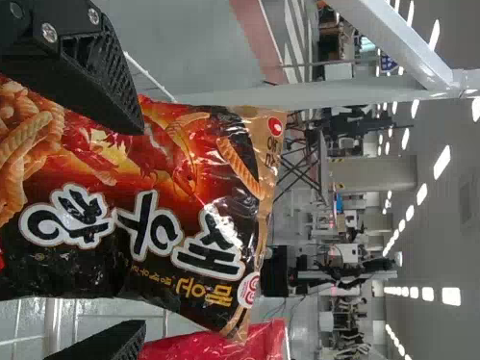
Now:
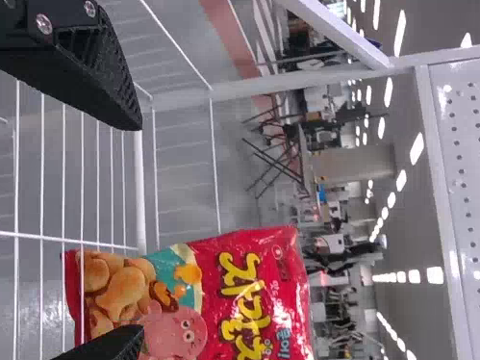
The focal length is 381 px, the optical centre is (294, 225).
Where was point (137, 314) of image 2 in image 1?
out of view
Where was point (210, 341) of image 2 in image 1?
out of view
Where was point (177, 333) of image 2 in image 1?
out of view
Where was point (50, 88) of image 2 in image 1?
on the gripper
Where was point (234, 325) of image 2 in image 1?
out of view
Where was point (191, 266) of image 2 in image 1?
out of view
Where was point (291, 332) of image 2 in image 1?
out of view
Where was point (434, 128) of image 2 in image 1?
out of view
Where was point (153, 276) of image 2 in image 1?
out of view
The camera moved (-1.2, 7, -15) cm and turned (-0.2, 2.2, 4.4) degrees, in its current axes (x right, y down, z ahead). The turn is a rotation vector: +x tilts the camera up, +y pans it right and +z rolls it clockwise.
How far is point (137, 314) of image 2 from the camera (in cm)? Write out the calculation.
Same point in image 1: out of view, so can't triangulate
Depth by eye ≈ 34.2 cm
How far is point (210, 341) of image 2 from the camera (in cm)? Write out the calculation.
Same point in image 1: out of view, so can't triangulate
Depth by eye ≈ 35.8 cm
